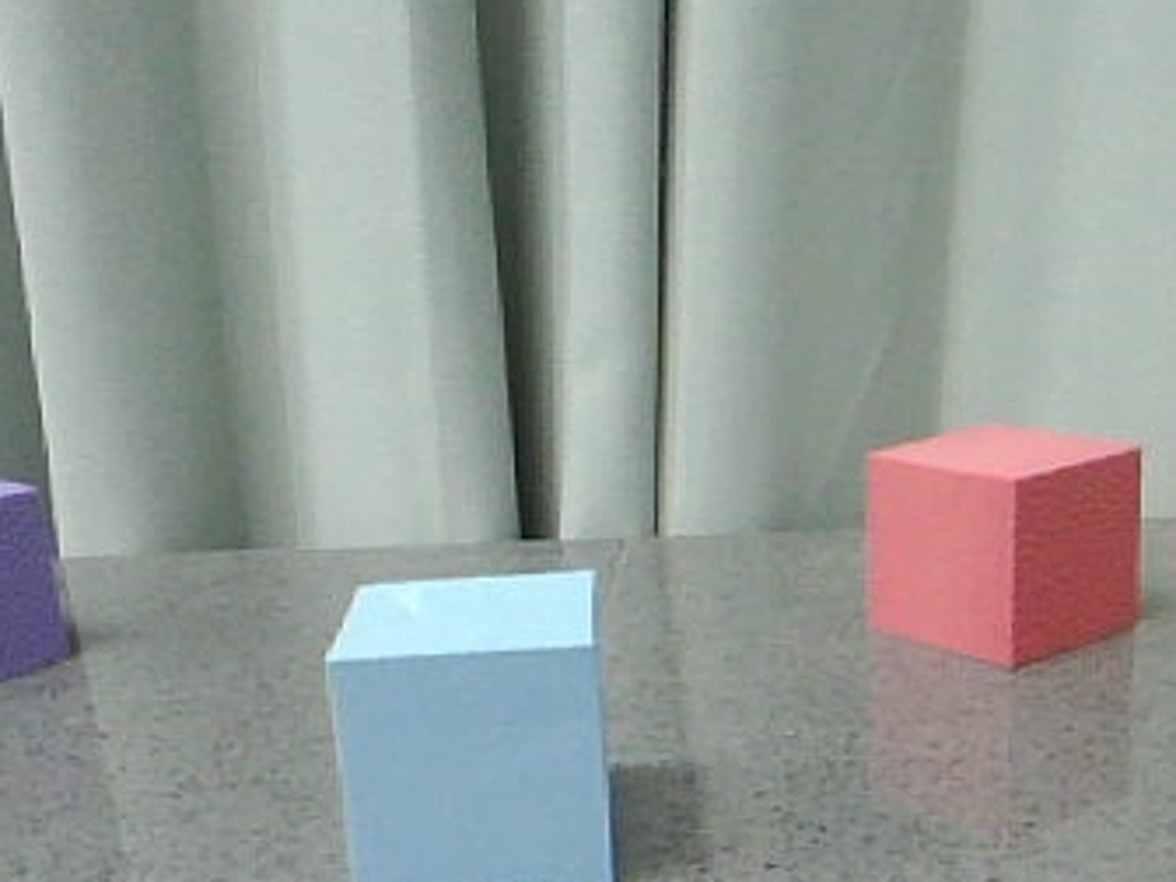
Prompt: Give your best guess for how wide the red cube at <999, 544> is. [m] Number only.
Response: 0.084

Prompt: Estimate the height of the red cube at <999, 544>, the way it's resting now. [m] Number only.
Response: 0.059

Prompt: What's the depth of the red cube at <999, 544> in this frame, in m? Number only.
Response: 0.517

